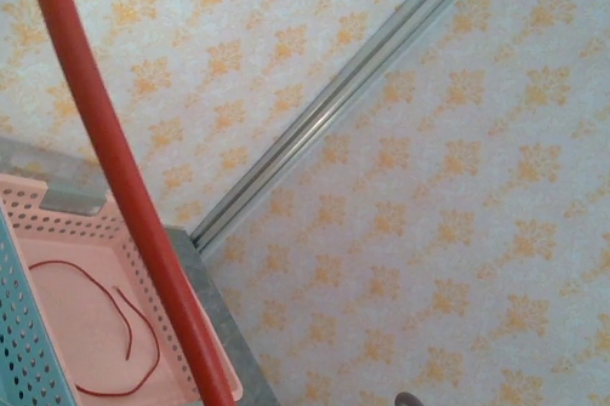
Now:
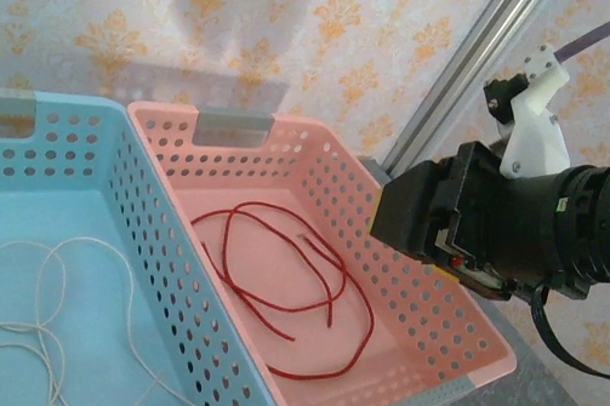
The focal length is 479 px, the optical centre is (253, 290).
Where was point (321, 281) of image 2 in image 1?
[126, 325]
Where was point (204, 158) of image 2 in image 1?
[46, 218]
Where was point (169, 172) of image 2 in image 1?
[15, 225]
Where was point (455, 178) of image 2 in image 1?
moved
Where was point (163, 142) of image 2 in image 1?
[15, 204]
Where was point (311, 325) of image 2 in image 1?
[113, 357]
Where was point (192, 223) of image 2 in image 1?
[30, 268]
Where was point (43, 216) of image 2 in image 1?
out of view
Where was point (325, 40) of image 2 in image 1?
[155, 146]
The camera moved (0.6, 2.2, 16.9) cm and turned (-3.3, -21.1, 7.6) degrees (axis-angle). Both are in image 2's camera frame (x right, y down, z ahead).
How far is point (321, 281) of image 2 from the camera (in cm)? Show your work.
Match in image 1: (126, 325)
Lens distortion: small
With the camera's turn undone = (126, 325) rotated by (3.3, 21.1, -7.6) degrees = (309, 301)
Shift in y = 301 - 281 = 20 px
Pixels from centre = 301 - 290 = 11 px
Depth = (focal length * move down - pixels from centre * move ahead) / shift = (479 * 2.2 - 11 * 16.9) / 20 = (1053.8 - 185.9) / 20 = 867.9 / 20 = 43.4 cm
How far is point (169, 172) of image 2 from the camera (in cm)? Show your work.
Match in image 1: (15, 225)
Lens distortion: small
With the camera's turn undone = (15, 225) rotated by (3.3, 21.1, -7.6) degrees = (200, 223)
Shift in y = 223 - 172 = 51 px
Pixels from centre = 223 - 290 = -67 px
Depth = (focal length * move down - pixels from centre * move ahead) / shift = (479 * 2.2 - (-67) * 16.9) / 51 = (1053.8 - (-1132.3)) / 51 = 2186.1 / 51 = 42.9 cm
